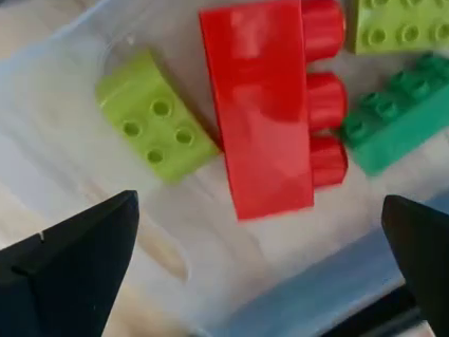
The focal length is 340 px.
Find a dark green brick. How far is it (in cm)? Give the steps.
Location: (416, 110)
Endpoints: (392, 75), (432, 135)
Size in the image = sqrt((432 - 392)^2 + (135 - 75)^2) = 72 px
Actual size ≈ 3.4 cm
Distance = focal length * actual size / size in the image = 340 * 3.4 / 72 = 16.1 cm
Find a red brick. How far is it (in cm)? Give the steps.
Location: (261, 115)
Endpoints: (217, 116), (345, 94)
Size in the image = sqrt((345 - 217)^2 + (116 - 94)^2) = 130 px
Actual size ≈ 5.7 cm
Distance = focal length * actual size / size in the image = 340 * 5.7 / 130 = 14.9 cm
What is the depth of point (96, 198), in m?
0.191
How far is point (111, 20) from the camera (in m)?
0.156
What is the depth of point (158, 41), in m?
0.162
